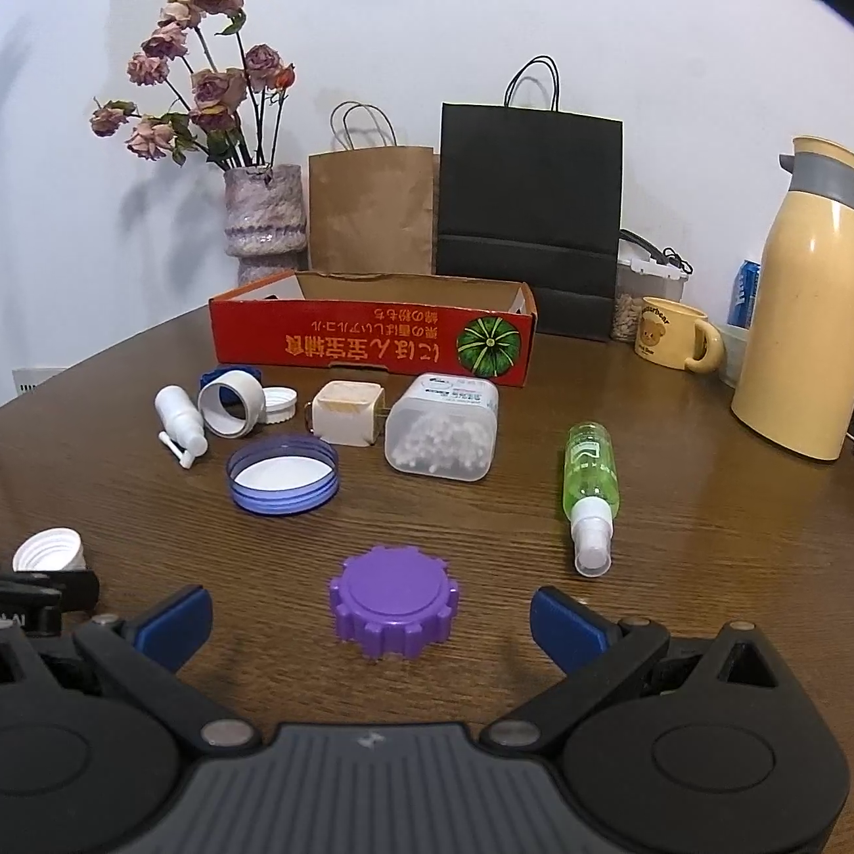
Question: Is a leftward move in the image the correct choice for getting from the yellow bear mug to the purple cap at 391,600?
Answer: yes

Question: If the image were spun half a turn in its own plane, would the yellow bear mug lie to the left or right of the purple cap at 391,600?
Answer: left

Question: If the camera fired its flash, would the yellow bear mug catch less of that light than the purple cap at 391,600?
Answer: yes

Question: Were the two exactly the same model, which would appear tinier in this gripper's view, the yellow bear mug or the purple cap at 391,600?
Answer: the yellow bear mug

